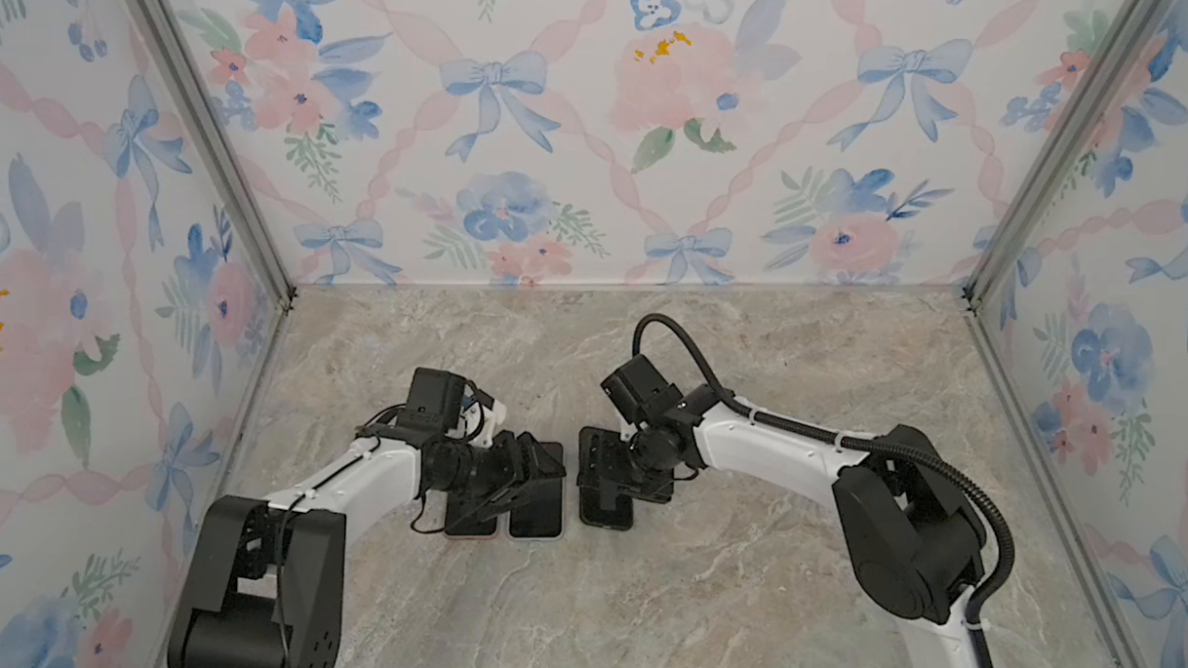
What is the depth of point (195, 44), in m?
0.933
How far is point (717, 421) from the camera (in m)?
0.703
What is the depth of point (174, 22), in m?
0.905
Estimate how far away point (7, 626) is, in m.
0.669
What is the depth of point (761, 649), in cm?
86.6
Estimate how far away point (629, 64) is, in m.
0.965
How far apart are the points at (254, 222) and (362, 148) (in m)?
0.224
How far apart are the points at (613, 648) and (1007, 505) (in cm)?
56.9
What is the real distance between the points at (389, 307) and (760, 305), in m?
0.619
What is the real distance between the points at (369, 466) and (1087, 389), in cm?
96.3
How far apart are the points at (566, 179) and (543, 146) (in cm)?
6.5
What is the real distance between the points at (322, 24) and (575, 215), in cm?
43.9
